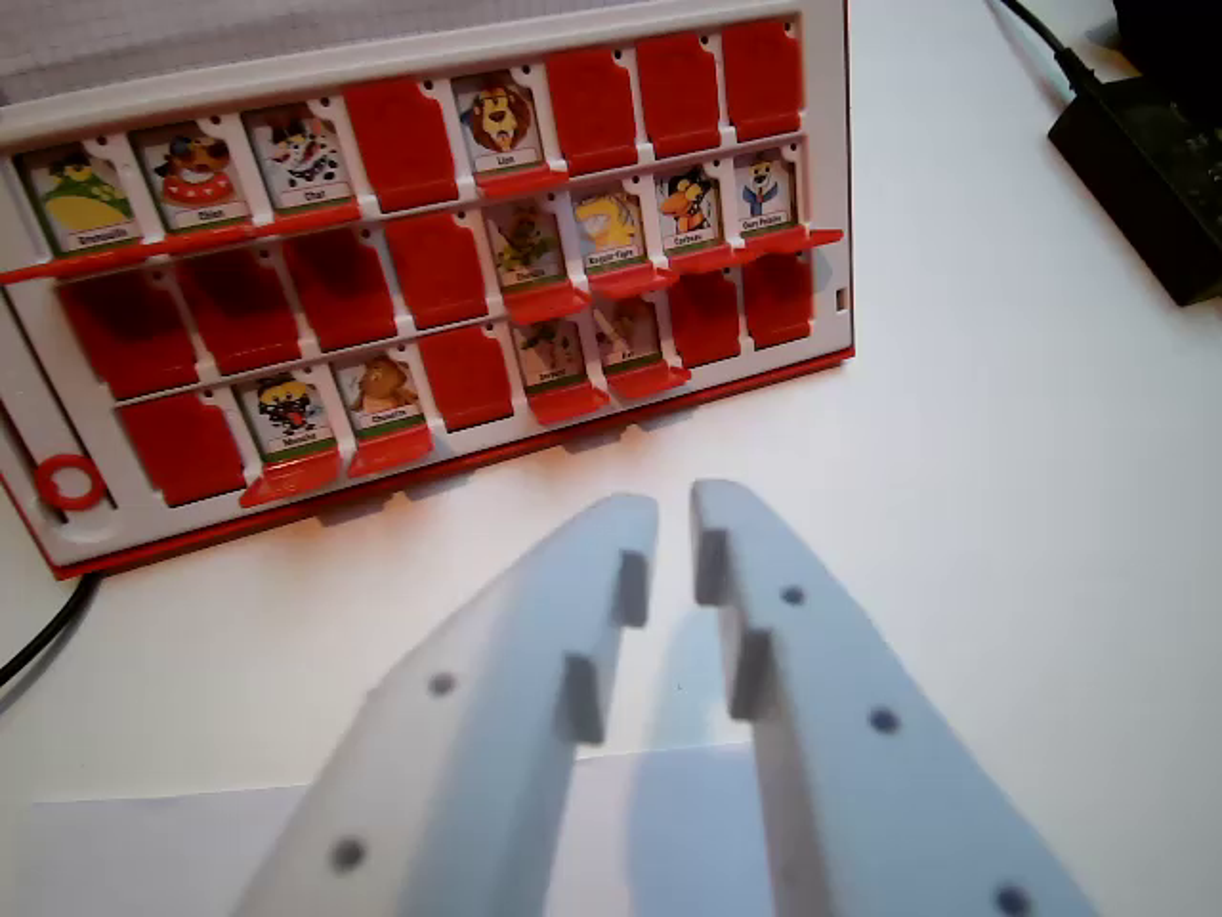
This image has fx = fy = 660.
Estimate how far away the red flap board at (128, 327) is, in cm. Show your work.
True size ≈ 3.6 cm
Edge pixels: (105, 275), (155, 388)
Size in pixels = √((155 - 105)² + (388 - 275)²) = 124 px
Depth = focal length × true size / size in pixels = 660 × 3.6 / 124 = 19.2 cm
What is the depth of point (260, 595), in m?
0.234
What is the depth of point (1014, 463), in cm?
27.2
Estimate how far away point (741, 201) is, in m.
0.253
